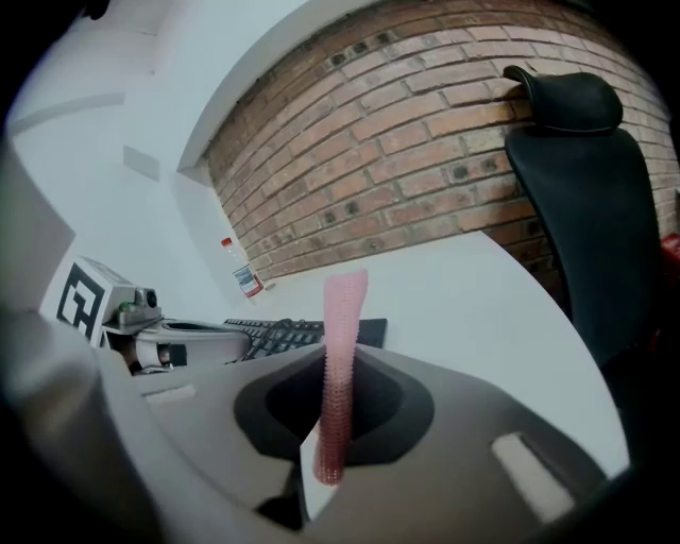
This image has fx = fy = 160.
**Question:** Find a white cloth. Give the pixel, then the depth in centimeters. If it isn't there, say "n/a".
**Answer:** n/a

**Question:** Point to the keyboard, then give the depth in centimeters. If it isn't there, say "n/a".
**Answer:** (288, 334), 22.3 cm

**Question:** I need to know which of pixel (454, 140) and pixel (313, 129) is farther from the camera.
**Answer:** Pixel (313, 129).

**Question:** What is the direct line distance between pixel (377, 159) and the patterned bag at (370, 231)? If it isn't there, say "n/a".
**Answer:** n/a

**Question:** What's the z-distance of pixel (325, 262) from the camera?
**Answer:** Roughly 55.5 cm.

